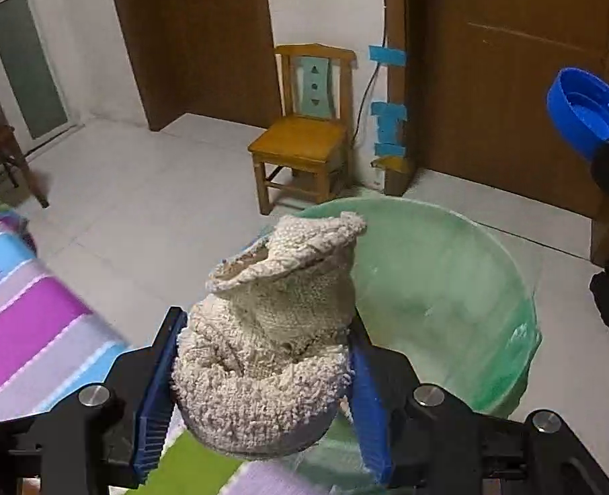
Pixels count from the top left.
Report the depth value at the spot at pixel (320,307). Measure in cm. 9.9 centimeters
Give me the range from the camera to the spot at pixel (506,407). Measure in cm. 23.7 centimeters
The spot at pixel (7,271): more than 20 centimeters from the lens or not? Yes
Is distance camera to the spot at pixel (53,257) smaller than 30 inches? No
